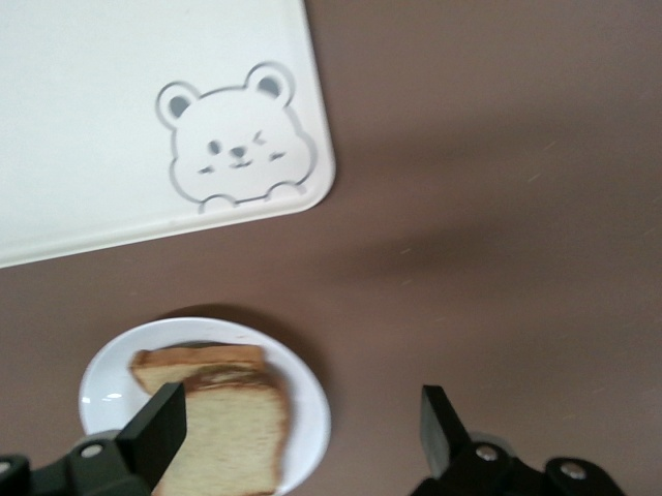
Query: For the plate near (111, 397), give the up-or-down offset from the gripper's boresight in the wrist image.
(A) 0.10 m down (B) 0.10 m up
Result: (A)
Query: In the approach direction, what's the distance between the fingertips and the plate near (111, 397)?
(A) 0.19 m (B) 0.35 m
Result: (A)
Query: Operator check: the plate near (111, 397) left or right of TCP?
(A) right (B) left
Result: (B)
